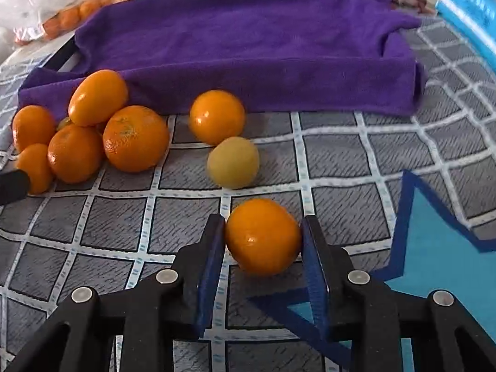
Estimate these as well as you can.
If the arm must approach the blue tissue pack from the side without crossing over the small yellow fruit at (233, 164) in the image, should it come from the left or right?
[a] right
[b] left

a

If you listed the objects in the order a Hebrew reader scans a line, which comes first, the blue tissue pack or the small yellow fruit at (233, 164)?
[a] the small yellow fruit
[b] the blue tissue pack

b

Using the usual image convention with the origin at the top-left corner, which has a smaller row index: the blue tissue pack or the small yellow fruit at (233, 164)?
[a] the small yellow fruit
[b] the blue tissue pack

b

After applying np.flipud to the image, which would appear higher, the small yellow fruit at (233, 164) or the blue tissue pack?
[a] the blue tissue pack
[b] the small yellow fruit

b

